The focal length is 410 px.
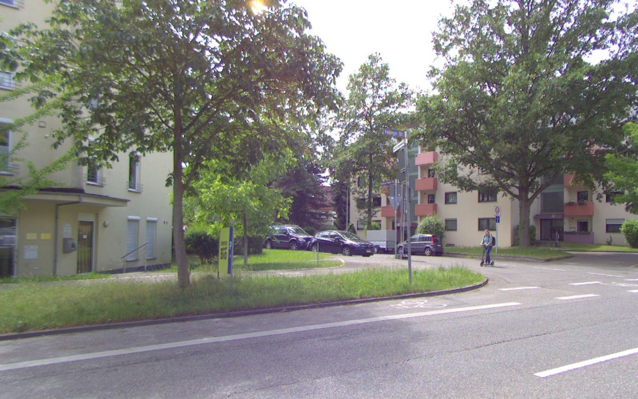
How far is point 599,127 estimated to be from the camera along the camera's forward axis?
2424cm

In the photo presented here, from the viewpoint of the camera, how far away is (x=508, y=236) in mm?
38069

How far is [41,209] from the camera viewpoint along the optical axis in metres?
15.3

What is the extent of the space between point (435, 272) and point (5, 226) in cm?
1485

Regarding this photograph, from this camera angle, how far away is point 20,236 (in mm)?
14868

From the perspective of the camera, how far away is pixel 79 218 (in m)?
17.1

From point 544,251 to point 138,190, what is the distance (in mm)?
24554

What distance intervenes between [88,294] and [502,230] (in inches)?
1477

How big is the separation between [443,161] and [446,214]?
8.78m

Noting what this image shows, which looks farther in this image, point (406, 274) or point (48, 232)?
point (48, 232)

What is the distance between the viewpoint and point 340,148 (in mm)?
36538

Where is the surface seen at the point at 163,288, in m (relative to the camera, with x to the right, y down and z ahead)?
(-3.16, 1.75, 8.34)

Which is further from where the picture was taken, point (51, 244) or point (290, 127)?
point (51, 244)

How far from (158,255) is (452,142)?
23.4 m

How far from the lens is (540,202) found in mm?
41919

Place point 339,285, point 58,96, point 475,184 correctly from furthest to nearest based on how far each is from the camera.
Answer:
point 475,184, point 339,285, point 58,96

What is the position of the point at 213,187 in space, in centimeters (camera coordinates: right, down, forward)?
(-362, -38, 1417)

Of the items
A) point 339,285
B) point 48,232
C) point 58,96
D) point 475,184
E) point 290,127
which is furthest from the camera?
point 475,184

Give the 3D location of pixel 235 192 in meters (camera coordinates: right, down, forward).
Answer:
(-2.86, -0.21, 14.14)

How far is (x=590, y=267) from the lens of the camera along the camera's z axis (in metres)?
17.1

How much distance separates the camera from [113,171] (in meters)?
19.0

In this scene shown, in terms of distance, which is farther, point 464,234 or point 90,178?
point 464,234

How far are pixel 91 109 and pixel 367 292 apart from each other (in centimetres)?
664
